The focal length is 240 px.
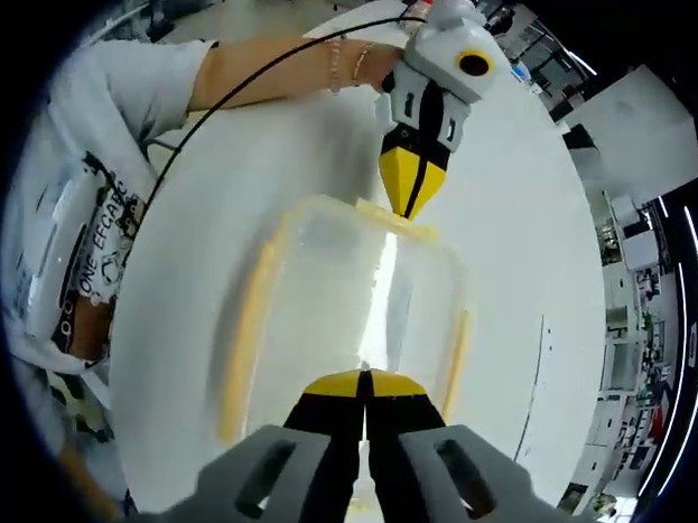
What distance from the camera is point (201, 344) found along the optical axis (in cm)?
16.4

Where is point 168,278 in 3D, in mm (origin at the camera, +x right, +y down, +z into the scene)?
(-164, 14, 168)

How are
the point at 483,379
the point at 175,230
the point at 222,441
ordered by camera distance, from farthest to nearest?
1. the point at 483,379
2. the point at 175,230
3. the point at 222,441

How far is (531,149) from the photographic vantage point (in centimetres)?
46.4

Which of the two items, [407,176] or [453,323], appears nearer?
[407,176]

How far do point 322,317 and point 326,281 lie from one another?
0.106 ft

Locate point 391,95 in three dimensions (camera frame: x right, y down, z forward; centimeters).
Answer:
(2.9, -12.4, 14.3)

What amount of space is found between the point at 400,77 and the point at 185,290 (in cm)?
25.0

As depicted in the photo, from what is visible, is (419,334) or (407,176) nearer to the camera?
(407,176)

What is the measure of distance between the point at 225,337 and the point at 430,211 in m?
0.255

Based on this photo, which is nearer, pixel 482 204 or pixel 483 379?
pixel 483 379

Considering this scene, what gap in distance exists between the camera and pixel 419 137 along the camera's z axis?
15.4 centimetres

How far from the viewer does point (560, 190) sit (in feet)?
1.555

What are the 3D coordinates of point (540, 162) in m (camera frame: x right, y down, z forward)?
(0.539, -0.290, 0.463)

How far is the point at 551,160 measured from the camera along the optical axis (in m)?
0.523

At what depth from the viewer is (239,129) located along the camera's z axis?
0.223m

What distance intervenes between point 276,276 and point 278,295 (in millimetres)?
17

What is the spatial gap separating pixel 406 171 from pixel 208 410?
252 mm

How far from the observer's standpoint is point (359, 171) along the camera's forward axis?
0.823 feet

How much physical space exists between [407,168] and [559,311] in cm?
44.2

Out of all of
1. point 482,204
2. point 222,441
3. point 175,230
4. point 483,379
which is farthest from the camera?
point 482,204

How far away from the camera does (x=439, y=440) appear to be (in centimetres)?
4.9

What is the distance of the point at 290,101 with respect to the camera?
0.253m
